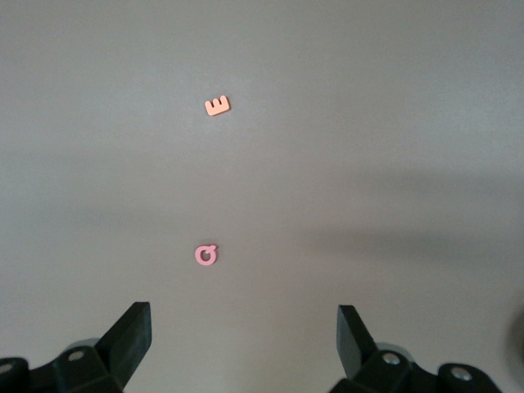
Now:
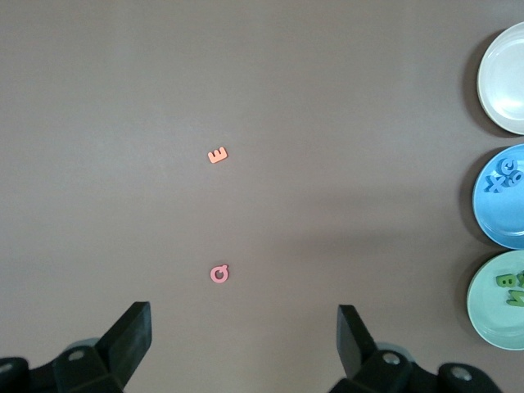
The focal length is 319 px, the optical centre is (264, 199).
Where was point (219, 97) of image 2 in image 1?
[226, 27]
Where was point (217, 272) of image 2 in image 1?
[203, 252]
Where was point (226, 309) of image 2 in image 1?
[210, 297]
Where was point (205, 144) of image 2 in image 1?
[204, 90]
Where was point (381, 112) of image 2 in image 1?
[452, 67]
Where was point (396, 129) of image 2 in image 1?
[470, 95]
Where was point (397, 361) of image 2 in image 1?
on the gripper
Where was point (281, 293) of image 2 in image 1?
[278, 290]
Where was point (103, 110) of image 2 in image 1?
[83, 33]
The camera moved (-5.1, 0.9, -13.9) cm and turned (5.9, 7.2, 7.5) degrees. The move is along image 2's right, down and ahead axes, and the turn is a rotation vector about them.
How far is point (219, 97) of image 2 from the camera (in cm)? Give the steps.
In image 1: (226, 27)
Lens distortion: small
With the camera's turn undone = (226, 27) rotated by (-5.9, -7.2, -7.5) degrees = (168, 72)
Parallax in x = 168 − 219 = -51 px
Pixels from centre = 168 − 264 = -96 px
Depth = (focal length × move right − pixels from centre × move ahead) / parallax = (319 × (-5.1) − (-96) × (-13.9)) / (-51) = (-1626.9 − 1334.4) / (-51) = -2961.3 / (-51) = 58.1 cm
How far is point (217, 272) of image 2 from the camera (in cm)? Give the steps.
In image 1: (203, 252)
Lens distortion: small
With the camera's turn undone = (203, 252) rotated by (-5.9, -7.2, -7.5) degrees = (168, 299)
Parallax in x = 168 − 217 = -49 px
Pixels from centre = 168 − 264 = -96 px
Depth = (focal length × move right − pixels from centre × move ahead) / parallax = (319 × (-5.1) − (-96) × (-13.9)) / (-49) = (-1626.9 − 1334.4) / (-49) = -2961.3 / (-49) = 60.4 cm
